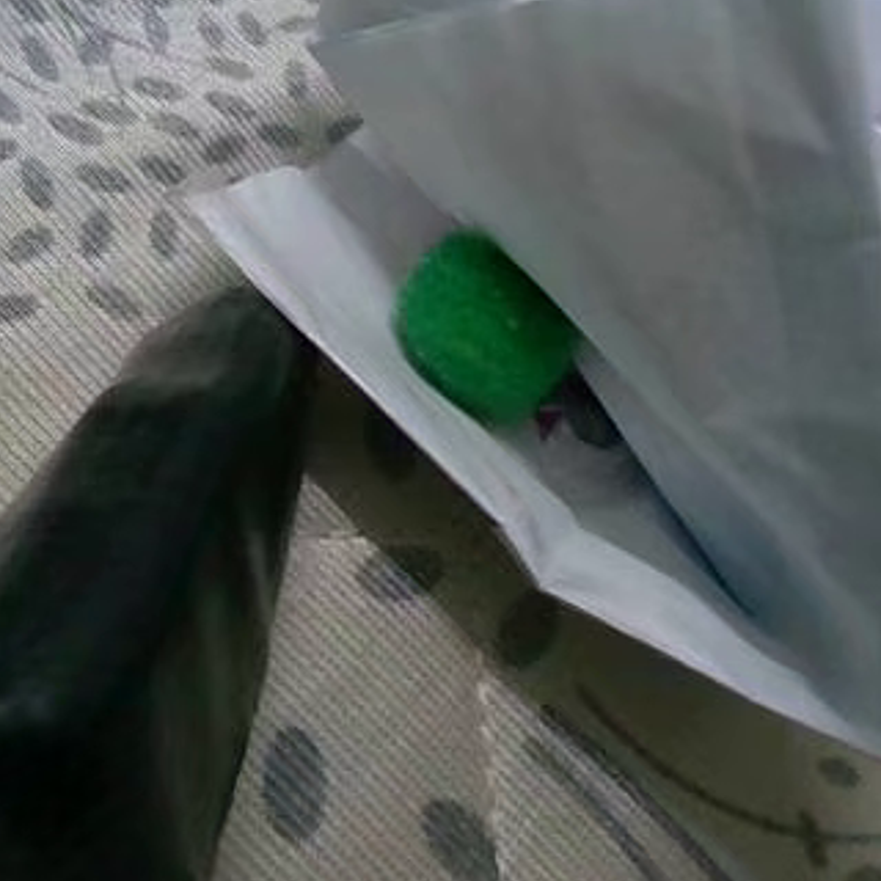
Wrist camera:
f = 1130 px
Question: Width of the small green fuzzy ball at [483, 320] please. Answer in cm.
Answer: 1.7 centimeters

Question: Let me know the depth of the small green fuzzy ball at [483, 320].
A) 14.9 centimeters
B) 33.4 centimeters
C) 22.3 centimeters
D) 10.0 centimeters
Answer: D

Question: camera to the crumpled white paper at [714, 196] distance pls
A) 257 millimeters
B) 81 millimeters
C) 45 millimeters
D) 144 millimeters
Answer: B

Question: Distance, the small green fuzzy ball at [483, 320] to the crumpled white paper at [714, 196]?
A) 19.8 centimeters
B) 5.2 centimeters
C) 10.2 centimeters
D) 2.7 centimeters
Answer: D

